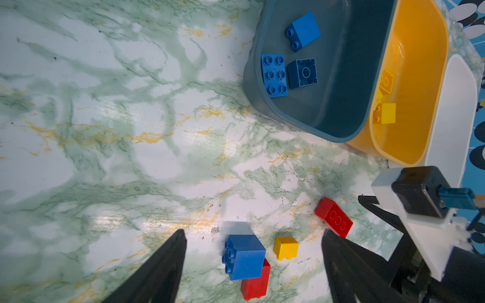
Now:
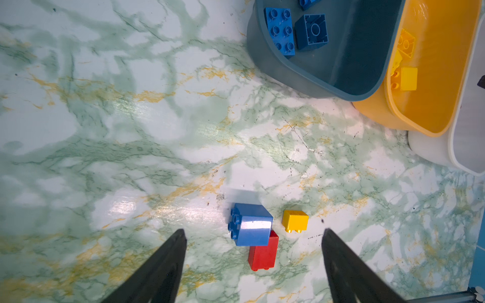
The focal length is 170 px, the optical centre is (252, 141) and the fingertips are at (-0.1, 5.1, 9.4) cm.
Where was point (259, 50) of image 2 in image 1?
[253, 92]
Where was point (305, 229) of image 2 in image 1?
[295, 256]
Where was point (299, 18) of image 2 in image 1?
[292, 61]
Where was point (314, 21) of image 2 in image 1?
[305, 63]
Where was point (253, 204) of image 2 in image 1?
[246, 235]
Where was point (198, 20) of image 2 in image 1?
[197, 63]
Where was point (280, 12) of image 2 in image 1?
[275, 58]
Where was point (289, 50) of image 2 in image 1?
[282, 92]
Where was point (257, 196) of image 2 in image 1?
[250, 226]
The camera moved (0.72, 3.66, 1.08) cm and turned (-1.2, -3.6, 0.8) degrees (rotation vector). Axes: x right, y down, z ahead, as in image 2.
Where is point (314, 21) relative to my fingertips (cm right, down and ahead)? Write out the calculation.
Same point in image 1: (305, 63)
Lens distortion: small
Corrected for the turn = (305, 63) rotated by (1.2, 3.6, -0.8) degrees = (316, 56)
Shift in y = 56 - 21 = 35 px
Pixels from centre = 56 - 141 = -85 px
Depth = (focal length * move down - pixels from centre * move ahead) / shift = (170 * 3.66 - (-85) * 1.08) / 35 = (622.2 - (-91.8)) / 35 = 714 / 35 = 20.4 cm
Right of the camera ≈ 7.4 cm
Down from the camera ≈ -13.5 cm
From the fingertips = (right, down, depth) - fingertips = (7.4, -13.5, 20.4) - (-0.1, 5.1, 9.4) = (7.5, -18.6, 11.0) cm
Between the fingers? no
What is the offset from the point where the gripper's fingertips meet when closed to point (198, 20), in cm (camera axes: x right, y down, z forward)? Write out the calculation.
Same point in image 1: (197, 63)
Lens distortion: small
Corrected for the turn = (197, 63) rotated by (1.2, 3.6, -0.8) degrees = (207, 61)
Shift in y = 61 - 20 = 41 px
Pixels from centre = 61 - 141 = -80 px
Depth = (focal length * move down - pixels from centre * move ahead) / shift = (170 * 3.66 - (-80) * 1.08) / 41 = (622.2 - (-86.4)) / 41 = 708.6 / 41 = 17.3 cm
Right of the camera ≈ -5.5 cm
Down from the camera ≈ -11.6 cm
From the fingertips = (right, down, depth) - fingertips = (-5.5, -11.6, 17.3) - (-0.1, 5.1, 9.4) = (-5.4, -16.7, 7.9) cm
Between the fingers? no
